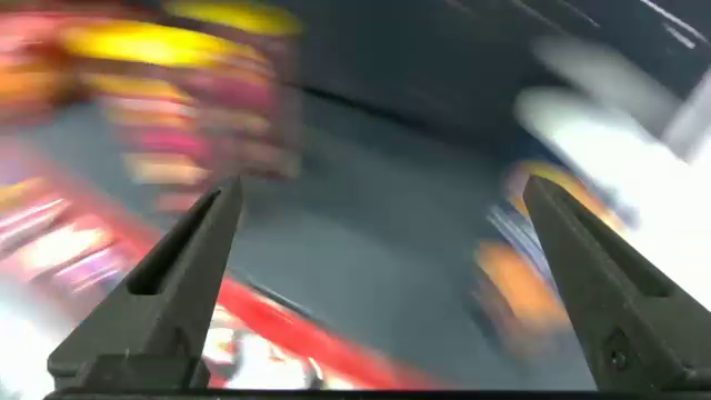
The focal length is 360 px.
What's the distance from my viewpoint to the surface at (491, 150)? Roughly 47.3 centimeters.
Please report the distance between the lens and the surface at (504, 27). It's roughly 37.6 centimeters from the lens.
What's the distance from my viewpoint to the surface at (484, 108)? Approximately 43.4 centimeters.
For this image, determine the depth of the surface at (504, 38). Roughly 38.3 centimeters.
